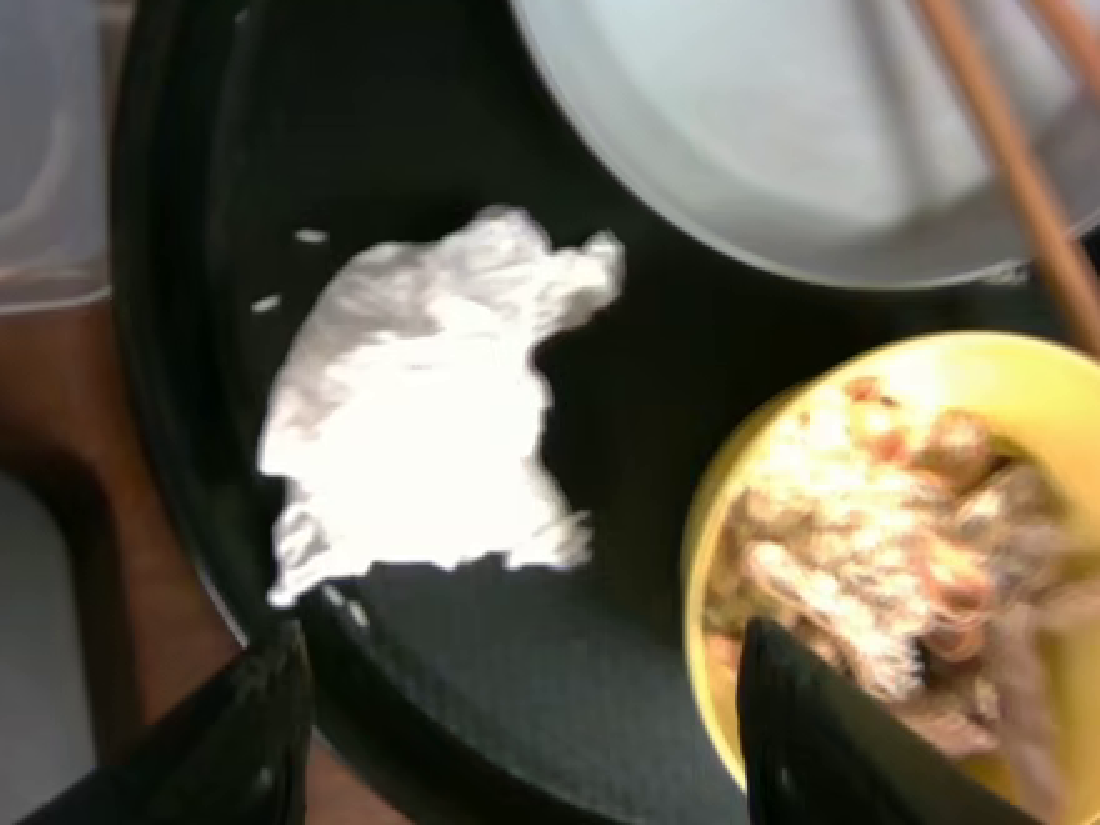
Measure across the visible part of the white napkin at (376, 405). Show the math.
True size ≈ 6.0 cm
Edges: (274, 393), (542, 426)
Apparent size = √((542 - 274)² + (426 - 393)²) = 270 px
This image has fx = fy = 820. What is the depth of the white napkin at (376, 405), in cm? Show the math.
Depth = focal length × true size / apparent size = 820 × 6.0 / 270 = 18.2 cm
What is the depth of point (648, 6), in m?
0.202
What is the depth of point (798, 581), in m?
0.191
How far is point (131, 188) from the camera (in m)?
0.183
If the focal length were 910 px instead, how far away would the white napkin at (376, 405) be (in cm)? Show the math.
Depth = focal length × true size / apparent size = 910 × 6.0 / 270 = 20.2 cm
